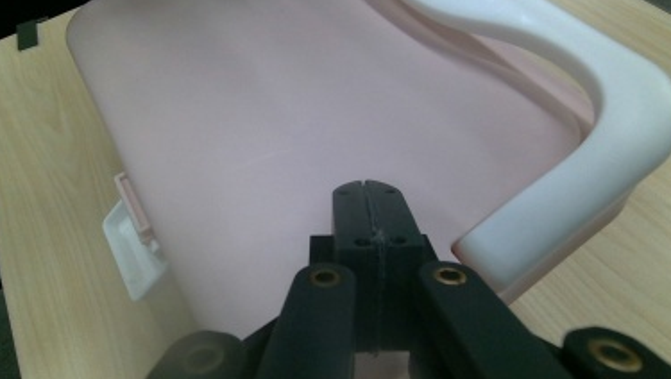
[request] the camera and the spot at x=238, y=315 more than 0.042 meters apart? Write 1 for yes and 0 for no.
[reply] 1
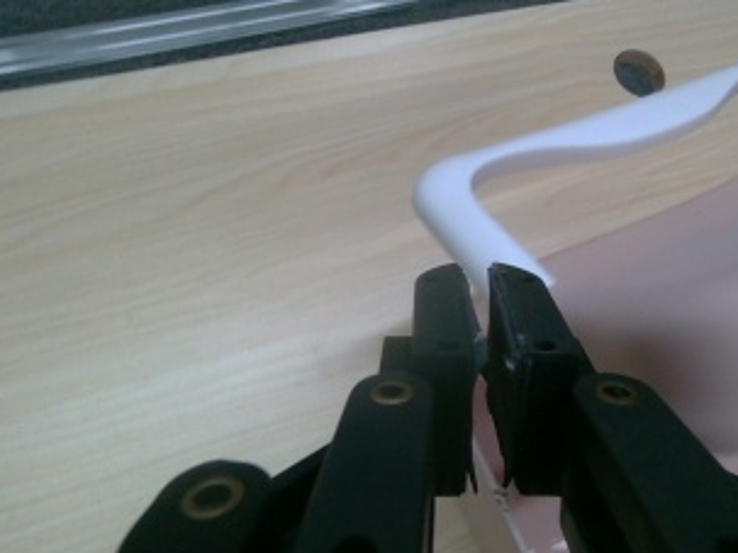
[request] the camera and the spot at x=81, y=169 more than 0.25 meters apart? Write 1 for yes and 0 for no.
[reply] 1
